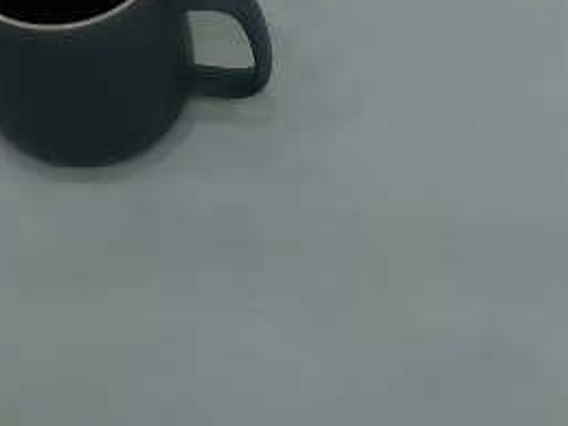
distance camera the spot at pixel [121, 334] 53.1 centimetres
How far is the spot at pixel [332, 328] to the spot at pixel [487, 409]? 7.0 centimetres
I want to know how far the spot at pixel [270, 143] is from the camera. 58.7 centimetres
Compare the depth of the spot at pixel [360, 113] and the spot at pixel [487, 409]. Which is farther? the spot at pixel [360, 113]
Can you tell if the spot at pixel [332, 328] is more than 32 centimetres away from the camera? yes
